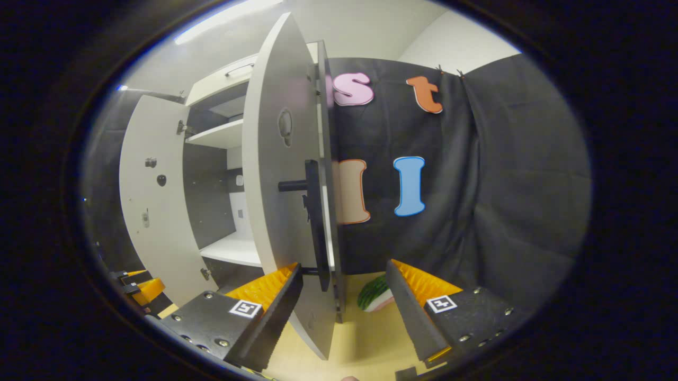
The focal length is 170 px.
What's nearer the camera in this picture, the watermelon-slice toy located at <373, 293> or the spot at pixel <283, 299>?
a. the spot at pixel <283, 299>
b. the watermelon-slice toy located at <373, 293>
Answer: a.
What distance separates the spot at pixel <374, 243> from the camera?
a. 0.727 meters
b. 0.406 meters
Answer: a.
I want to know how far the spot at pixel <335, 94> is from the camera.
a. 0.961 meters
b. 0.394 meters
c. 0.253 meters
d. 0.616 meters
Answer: d.
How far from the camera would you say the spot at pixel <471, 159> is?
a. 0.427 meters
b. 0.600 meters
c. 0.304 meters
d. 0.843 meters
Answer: b.
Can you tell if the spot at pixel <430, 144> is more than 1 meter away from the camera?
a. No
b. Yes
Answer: a.
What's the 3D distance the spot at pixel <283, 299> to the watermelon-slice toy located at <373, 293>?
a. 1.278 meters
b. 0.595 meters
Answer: b.
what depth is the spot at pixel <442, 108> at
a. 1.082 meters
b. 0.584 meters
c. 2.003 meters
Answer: b.
